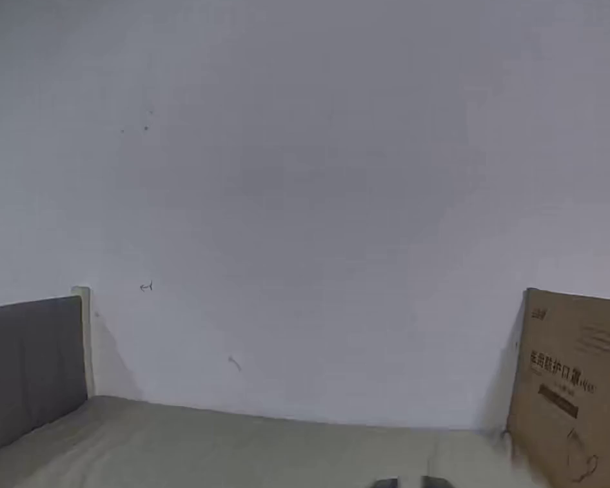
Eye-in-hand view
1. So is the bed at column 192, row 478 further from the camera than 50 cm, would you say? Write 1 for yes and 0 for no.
1
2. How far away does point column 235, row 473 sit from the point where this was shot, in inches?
approximately 29.1 in
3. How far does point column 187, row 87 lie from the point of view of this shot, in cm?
approximately 124.2 cm
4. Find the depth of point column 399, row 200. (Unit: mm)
approximately 1094 mm
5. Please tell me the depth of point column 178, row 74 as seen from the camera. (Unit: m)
approximately 1.257 m
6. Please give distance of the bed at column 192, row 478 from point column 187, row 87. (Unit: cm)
approximately 120.1 cm
